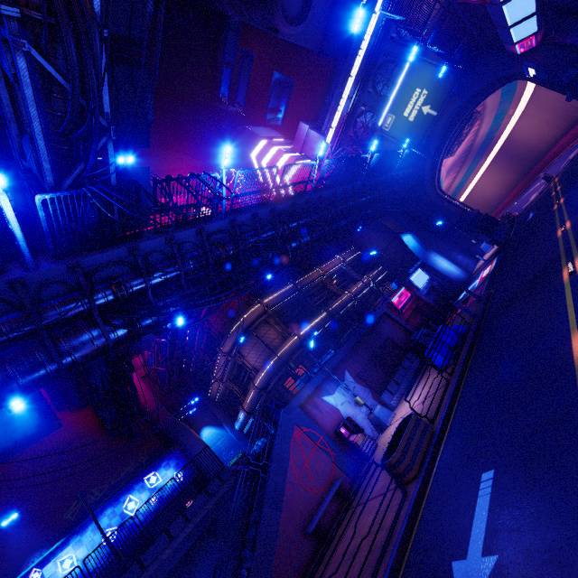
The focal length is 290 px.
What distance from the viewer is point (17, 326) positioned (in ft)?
28.1

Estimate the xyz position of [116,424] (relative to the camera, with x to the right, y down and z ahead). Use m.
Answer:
(-13.27, 10.49, 22.30)

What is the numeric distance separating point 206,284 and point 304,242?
26.8 ft

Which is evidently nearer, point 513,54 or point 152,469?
point 152,469

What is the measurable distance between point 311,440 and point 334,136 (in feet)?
126

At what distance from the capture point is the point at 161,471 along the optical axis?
22.2 m

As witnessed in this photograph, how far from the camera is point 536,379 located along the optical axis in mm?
7309

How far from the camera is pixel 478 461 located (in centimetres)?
696

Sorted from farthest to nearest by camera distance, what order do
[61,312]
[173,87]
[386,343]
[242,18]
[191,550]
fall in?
[173,87], [242,18], [386,343], [191,550], [61,312]

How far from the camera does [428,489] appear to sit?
26.2ft

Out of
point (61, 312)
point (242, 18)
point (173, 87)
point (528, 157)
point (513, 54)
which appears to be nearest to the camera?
point (61, 312)

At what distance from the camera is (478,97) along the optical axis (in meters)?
30.6

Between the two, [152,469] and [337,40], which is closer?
[152,469]

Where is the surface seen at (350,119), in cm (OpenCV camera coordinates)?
(844, -2311, 3944)

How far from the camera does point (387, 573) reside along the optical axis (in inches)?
256

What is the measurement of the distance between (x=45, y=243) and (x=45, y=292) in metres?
4.38

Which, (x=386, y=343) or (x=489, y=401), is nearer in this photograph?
(x=489, y=401)

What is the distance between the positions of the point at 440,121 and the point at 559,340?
31.9 meters

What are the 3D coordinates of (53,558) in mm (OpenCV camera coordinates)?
(-14297, 16383, 17562)

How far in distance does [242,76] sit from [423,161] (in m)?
41.1

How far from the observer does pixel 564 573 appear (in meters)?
3.75

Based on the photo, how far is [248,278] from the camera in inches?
602

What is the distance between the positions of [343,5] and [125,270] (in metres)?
51.5
